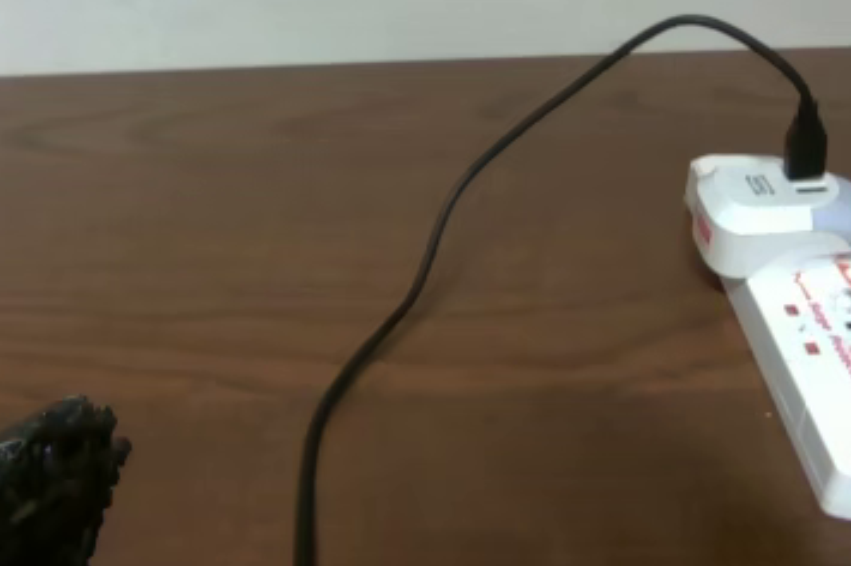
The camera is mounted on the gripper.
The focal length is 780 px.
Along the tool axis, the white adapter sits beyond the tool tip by 17.7 cm.
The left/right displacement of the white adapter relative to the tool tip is 13.9 cm to the right.
